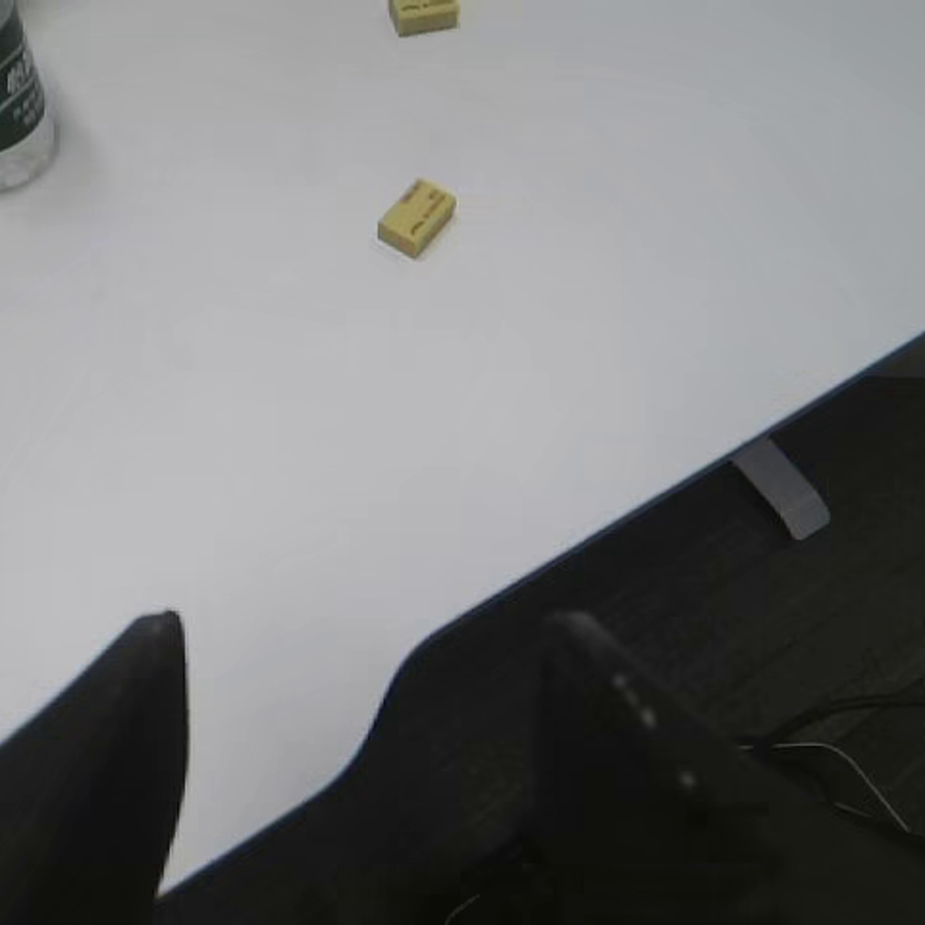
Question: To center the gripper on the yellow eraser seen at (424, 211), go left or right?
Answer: Confirmed: right.

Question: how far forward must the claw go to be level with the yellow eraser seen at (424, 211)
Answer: I'd say 31.4 centimeters.

